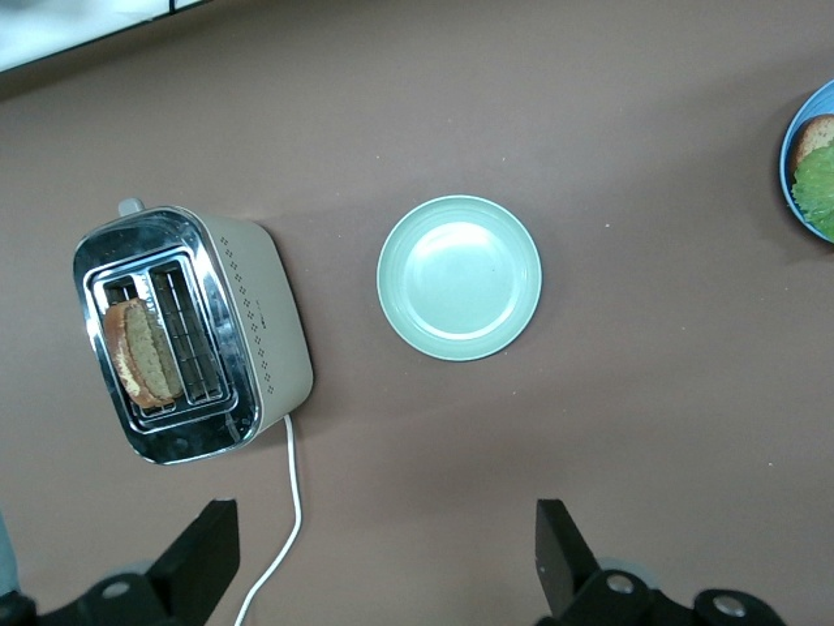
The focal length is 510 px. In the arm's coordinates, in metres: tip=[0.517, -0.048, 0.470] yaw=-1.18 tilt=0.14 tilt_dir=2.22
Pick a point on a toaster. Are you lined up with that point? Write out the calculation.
Toaster: at (206, 274)
Spot straight below the gripper: (463, 321)
Error right in the image ≈ -0.235 m
Error up in the image ≈ 0.069 m
Image right, in the arm's axes = (cos(yaw), sin(yaw)) = (cos(-1.18), sin(-1.18)) = (0.381, -0.925)
Image up, in the arm's axes = (-sin(yaw), cos(yaw)) = (0.925, 0.381)
Move = error right × image right + error up × image up = -0.235 × (0.381, -0.925) + 0.069 × (0.925, 0.381) = (-0.026, 0.244) m
New position = tip + move = (0.517, -0.048) + (-0.026, 0.244) = (0.491, 0.196) m
Distance to move = √((-0.026)² + 0.244²) = 0.245 m
Lined up (within 0.02 m)? 0.245 ≥ 0.02, so no
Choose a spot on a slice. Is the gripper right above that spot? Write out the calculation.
Slice: at (134, 338)
Spot straight below the gripper: (463, 321)
Error right in the image ≈ -0.290 m
Error up in the image ≈ 0.012 m (measured parallel to the ground, though from here the point appears below the landing spot)
Image right, in the arm's axes = (cos(yaw), sin(yaw)) = (cos(-1.18), sin(-1.18)) = (0.381, -0.925)
Image up, in the arm's axes = (-sin(yaw), cos(yaw)) = (0.925, 0.381)
Move = error right × image right + error up × image up = -0.290 × (0.381, -0.925) + 0.012 × (0.925, 0.381) = (-0.099, 0.273) m
New position = tip + move = (0.517, -0.048) + (-0.099, 0.273) = (0.418, 0.225) m
Distance to move = √((-0.099)² + 0.273²) = 0.290 m
Lined up (within 0.02 m)? 0.290 ≥ 0.02, so no
